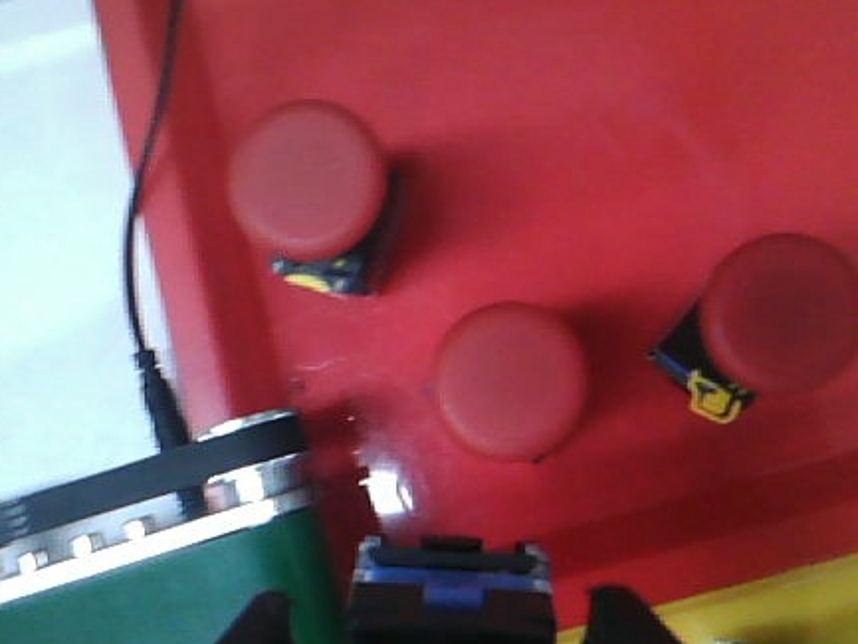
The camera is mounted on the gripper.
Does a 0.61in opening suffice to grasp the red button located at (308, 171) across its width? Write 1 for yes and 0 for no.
0

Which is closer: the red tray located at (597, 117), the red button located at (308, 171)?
the red button

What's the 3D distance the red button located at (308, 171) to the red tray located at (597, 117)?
roughly 4.6in

